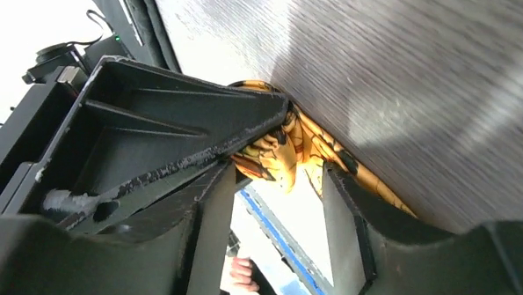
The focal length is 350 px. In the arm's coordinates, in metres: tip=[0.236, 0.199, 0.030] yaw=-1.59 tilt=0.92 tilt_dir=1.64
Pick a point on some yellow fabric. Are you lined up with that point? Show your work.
Yellow fabric: pixel (300, 143)
Spot straight below the gripper: (301, 151)
Gap right in the image ≈ -0.001 m
Gap up in the image ≈ 0.005 m
Image right, in the arm's axes = (cos(yaw), sin(yaw)) = (cos(-1.59), sin(-1.59)) = (-0.019, -1.000)
Image up, in the arm's axes = (-sin(yaw), cos(yaw)) = (1.000, -0.019)
Move = gap right × image right + gap up × image up = -0.001 × (-0.019, -1.000) + 0.005 × (1.000, -0.019) = (0.005, 0.001) m
Goal = tip + move = (0.236, 0.199) + (0.005, 0.001) = (0.241, 0.200) m
Distance to move = √(0.005² + 0.001²) = 0.005 m
Lined up (within 0.02 m)? 0.005 < 0.02, so yes
